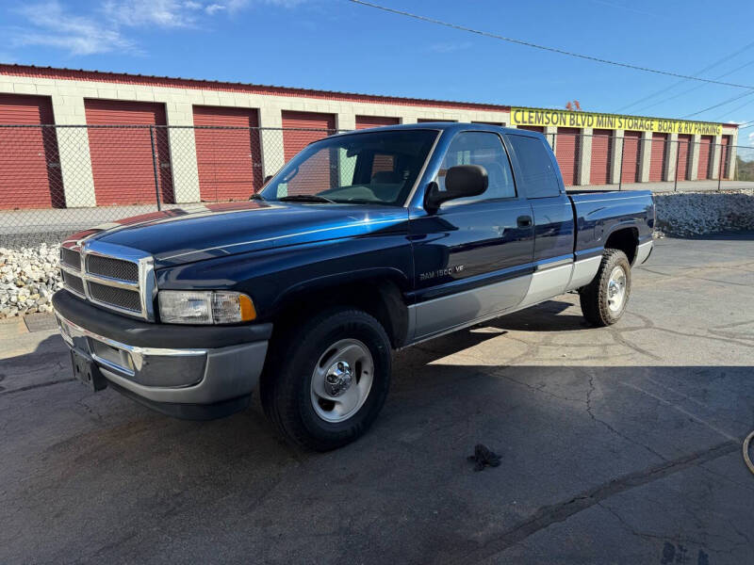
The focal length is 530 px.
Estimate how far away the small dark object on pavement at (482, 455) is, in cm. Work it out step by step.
Edges: (473, 447), (500, 464)
True size: about 18.2 cm
Size in the image = sqrt((500 - 473)^2 + (464 - 447)^2) = 32 px
Depth = focal length * true size / size in the image = 530 * 18.2 / 32 = 301.4 cm
